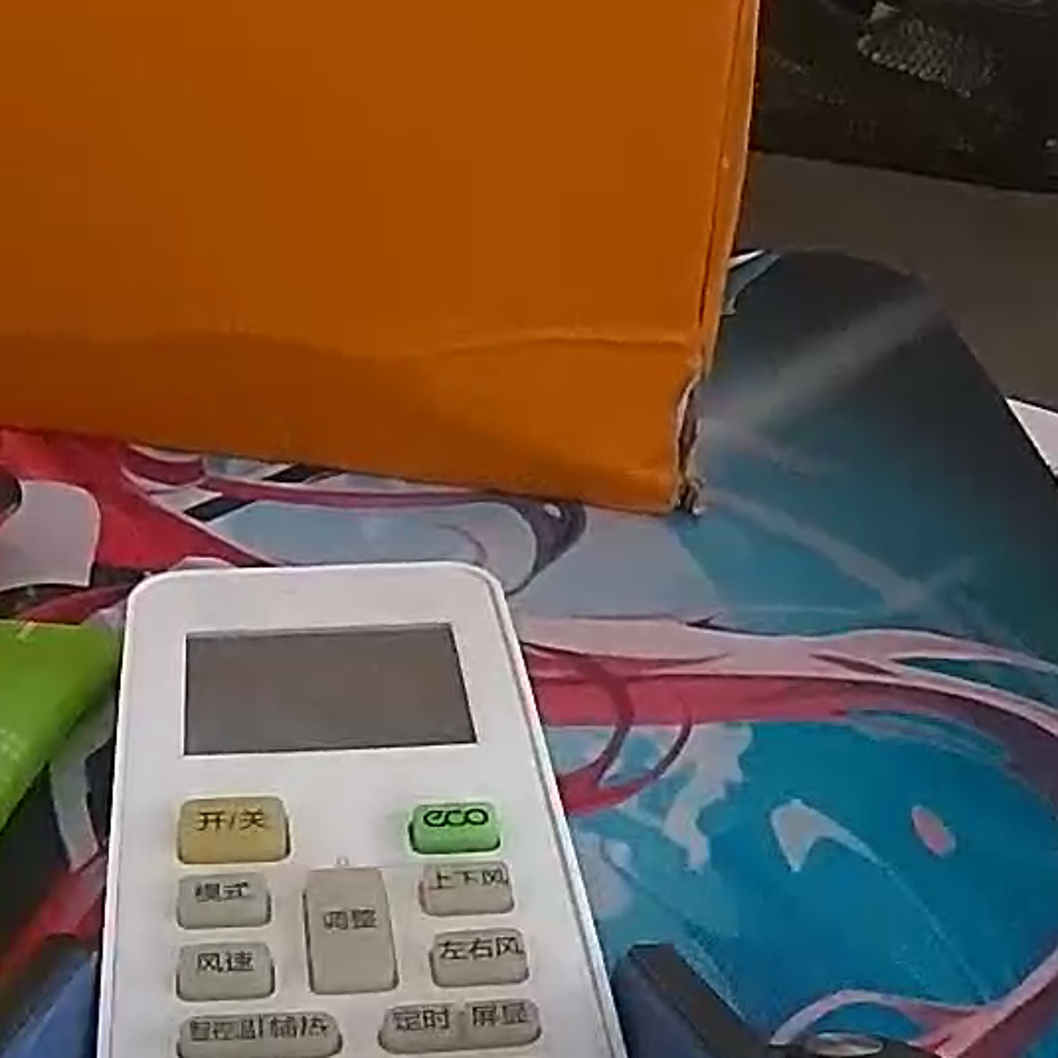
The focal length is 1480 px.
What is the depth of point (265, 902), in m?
0.136
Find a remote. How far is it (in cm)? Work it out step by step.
Position in the image: (378, 958)
Edge pixels: (103, 970), (607, 979)
Size in pixels = √((607 - 103)² + (979 - 970)²) = 504 px
True size ≈ 4.5 cm
Depth = focal length · true size / size in pixels = 1480 · 4.5 / 504 = 13.2 cm
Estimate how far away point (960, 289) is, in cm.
37.0
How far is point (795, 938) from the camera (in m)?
0.181
